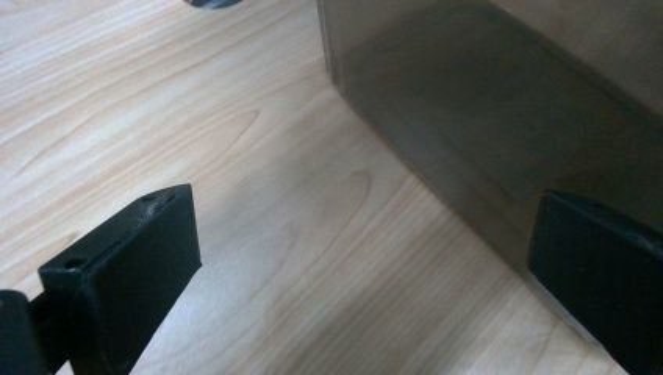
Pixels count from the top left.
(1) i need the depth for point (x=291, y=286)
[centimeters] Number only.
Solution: 13.5
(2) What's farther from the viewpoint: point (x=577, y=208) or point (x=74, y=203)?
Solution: point (x=74, y=203)
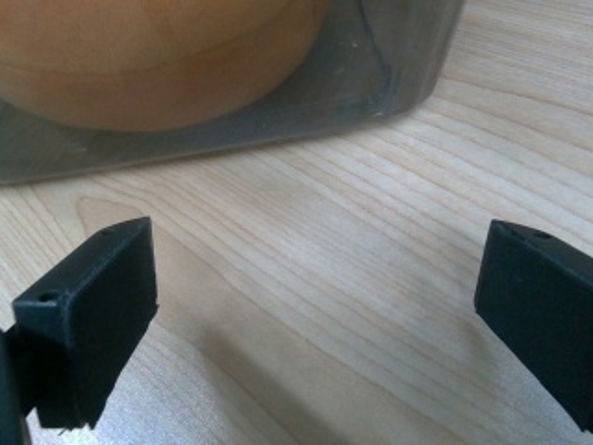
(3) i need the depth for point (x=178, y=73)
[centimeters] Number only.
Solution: 11.1
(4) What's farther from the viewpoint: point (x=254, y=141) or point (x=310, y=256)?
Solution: point (x=254, y=141)
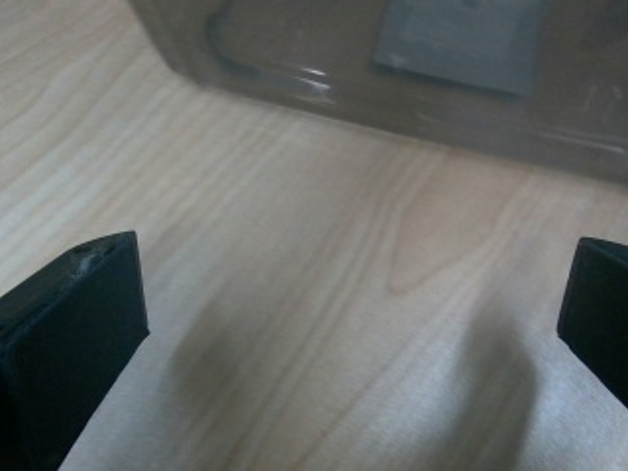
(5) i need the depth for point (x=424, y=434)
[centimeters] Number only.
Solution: 9.7
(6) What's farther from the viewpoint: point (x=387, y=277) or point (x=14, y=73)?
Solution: point (x=14, y=73)
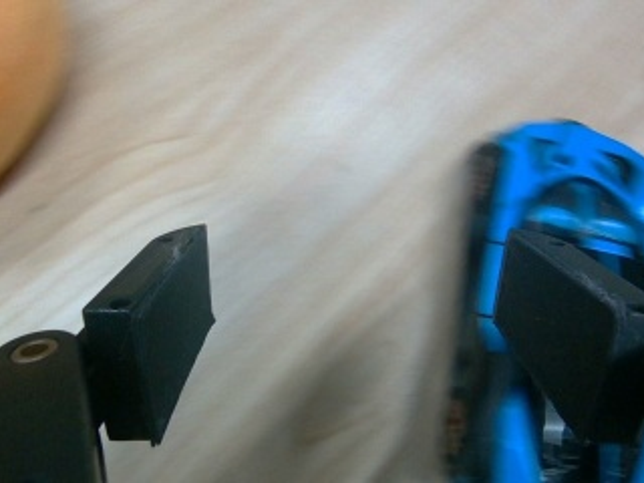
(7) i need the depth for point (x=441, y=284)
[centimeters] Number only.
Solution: 16.3
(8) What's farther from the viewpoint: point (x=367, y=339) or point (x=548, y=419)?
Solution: point (x=367, y=339)
